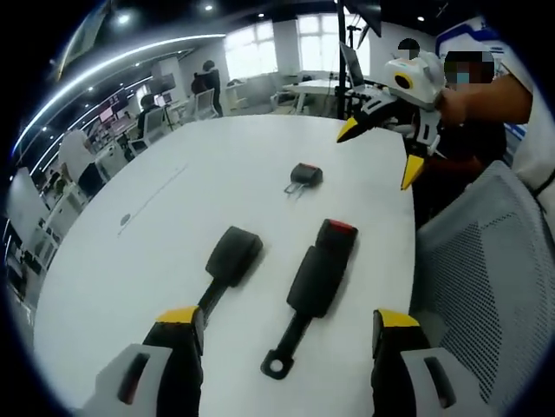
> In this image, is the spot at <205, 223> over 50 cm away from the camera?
nope
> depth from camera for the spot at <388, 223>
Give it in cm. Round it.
25
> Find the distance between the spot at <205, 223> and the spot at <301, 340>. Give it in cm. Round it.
22
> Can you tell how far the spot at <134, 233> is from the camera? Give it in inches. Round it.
11
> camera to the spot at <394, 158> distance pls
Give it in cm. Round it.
39
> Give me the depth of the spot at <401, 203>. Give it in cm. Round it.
28
